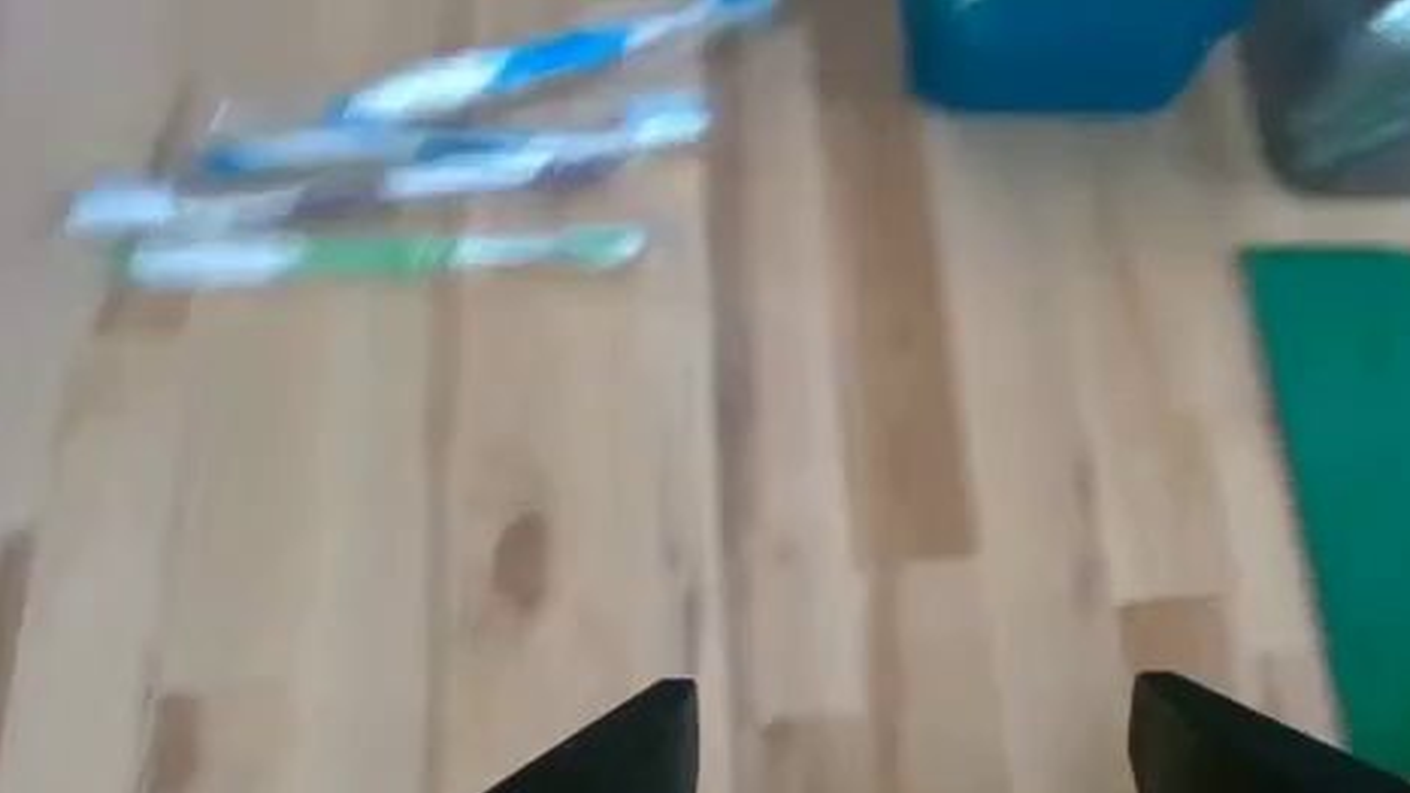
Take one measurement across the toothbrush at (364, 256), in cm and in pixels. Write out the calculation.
True size: about 18.5 cm
Edges: (122, 267), (642, 244)
Apparent size = sqrt((642 - 122)^2 + (267 - 244)^2) = 521 px
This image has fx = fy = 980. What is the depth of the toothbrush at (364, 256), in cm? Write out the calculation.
Depth = focal length * true size / apparent size = 980 * 18.5 / 521 = 34.8 cm
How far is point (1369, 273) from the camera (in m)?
0.375
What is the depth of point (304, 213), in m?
0.353
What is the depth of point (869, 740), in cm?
31.2
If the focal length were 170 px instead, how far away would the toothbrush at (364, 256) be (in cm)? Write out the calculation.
Depth = focal length * true size / apparent size = 170 * 18.5 / 521 = 6.0 cm
